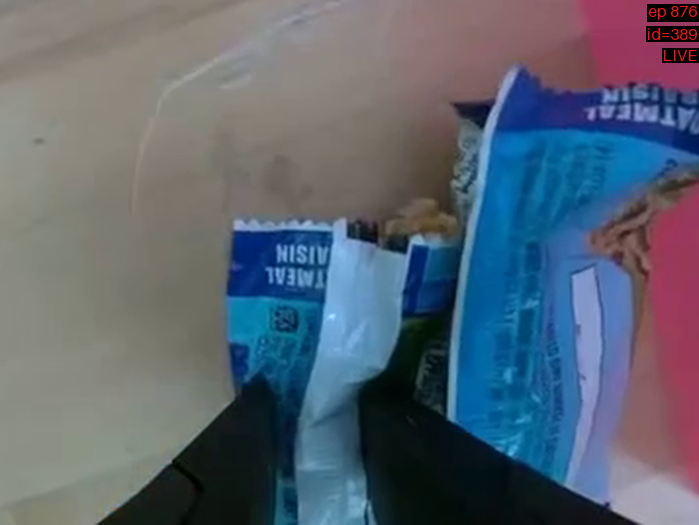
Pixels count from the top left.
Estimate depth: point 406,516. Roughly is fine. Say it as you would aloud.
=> Eight centimetres
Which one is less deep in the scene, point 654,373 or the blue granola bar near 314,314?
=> The blue granola bar near 314,314
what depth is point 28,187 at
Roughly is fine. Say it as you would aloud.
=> Ten centimetres
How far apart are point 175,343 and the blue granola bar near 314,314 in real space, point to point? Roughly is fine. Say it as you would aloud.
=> Three centimetres
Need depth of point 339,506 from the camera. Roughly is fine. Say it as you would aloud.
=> Ten centimetres
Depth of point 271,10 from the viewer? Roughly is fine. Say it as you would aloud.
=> Ten centimetres
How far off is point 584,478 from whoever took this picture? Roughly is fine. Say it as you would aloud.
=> Eleven centimetres
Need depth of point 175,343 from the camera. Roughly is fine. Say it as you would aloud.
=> Eleven centimetres
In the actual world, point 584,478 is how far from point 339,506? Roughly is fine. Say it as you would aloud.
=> Four centimetres
